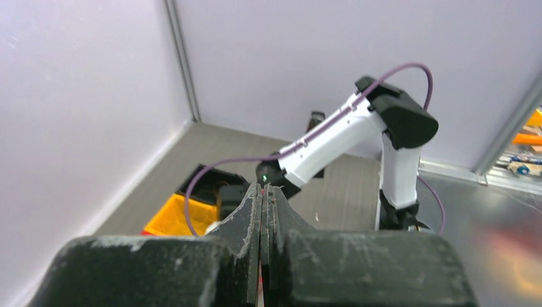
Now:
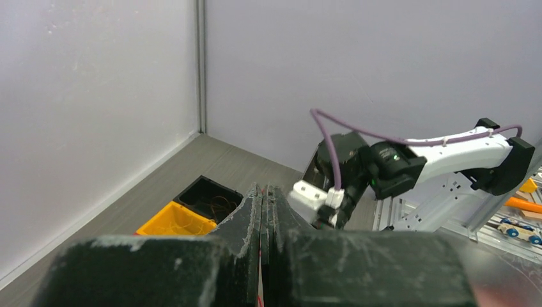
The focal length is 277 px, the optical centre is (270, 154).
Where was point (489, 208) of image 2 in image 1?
[496, 148]
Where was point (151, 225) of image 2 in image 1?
[158, 220]
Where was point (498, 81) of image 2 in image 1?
[490, 13]
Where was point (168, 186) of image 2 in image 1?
[170, 179]
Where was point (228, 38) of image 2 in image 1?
[202, 18]
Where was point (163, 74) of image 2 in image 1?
[143, 68]
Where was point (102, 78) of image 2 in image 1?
[80, 84]
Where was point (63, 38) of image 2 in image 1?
[28, 49]
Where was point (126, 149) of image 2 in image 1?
[122, 151]
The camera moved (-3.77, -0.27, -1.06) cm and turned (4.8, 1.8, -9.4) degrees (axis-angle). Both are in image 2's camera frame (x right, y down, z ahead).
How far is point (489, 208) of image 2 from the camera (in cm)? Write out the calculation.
In image 1: (496, 148)
Lens distortion: small
Without the rotation = (496, 148) rotated by (-4.8, -1.8, 9.4) degrees = (480, 207)
Disparity in x = 480 − 489 = -9 px, too small to triangulate
Estimated depth ≈ 81.8 cm
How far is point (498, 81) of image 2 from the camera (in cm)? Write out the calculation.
In image 1: (490, 13)
Lens distortion: small
Without the rotation = (490, 13) rotated by (-4.8, -1.8, 9.4) degrees = (486, 78)
Disparity in x = 486 − 498 = -12 px
Pixels from centre = 486 − 270 = 216 px
Depth = (focal length × move right − pixels from centre × move ahead) / disparity = (277 × (-3.77) − 216 × (-1.06)) / (-12) = (-1044.29 − (-228.96)) / (-12) = -815.33 / (-12) = 67.9 cm
